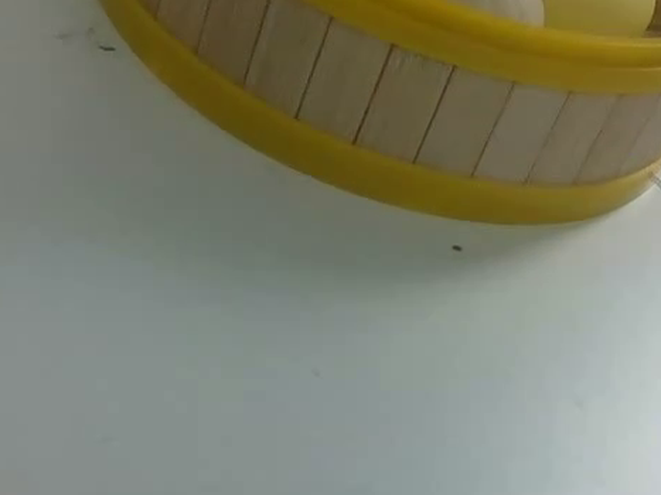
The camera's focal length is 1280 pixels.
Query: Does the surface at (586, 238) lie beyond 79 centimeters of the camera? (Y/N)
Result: N
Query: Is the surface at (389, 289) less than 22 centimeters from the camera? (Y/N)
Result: N
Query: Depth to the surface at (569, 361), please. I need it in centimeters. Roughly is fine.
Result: Along the camera's viewing axis, the surface at (569, 361) is 36 centimeters out.
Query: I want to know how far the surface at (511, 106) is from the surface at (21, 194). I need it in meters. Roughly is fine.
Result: A straight line from the surface at (511, 106) to the surface at (21, 194) would be 0.14 meters long.
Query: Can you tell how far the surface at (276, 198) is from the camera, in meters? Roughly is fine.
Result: From the viewpoint of this photo, the surface at (276, 198) is 0.37 meters away.
